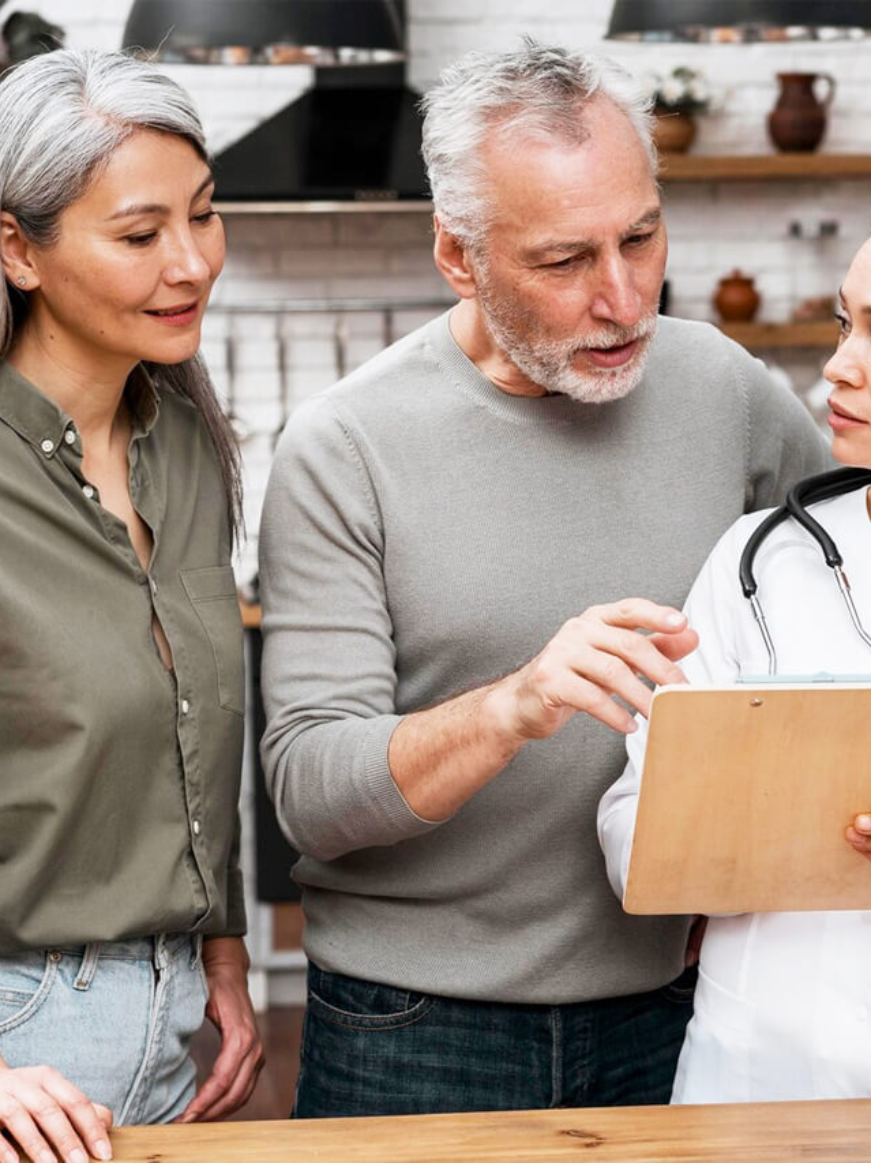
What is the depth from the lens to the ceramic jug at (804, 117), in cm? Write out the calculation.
Edge pixels: (800, 71), (800, 153)
Real span across the line of sight: about 23.3 cm
Span in pixels = 153 - 71 = 82 px
Focal length: about 1880 px
Depth = focal length * real span / span in pixels = 1880 * 23.3 / 82 = 534.2 cm
